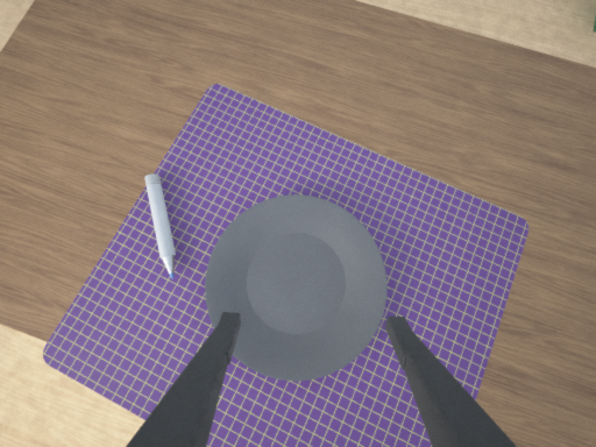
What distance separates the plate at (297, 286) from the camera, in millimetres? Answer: 366 mm.
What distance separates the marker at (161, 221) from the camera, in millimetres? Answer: 368 mm.
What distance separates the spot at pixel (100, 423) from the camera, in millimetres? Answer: 1146 mm.
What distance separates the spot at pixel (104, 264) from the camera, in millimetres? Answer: 374 mm.
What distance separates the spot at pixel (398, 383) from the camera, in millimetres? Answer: 347 mm.
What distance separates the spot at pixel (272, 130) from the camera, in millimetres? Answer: 417 mm.
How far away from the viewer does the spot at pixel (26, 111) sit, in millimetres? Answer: 421 mm.
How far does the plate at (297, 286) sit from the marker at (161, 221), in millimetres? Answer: 199 mm.
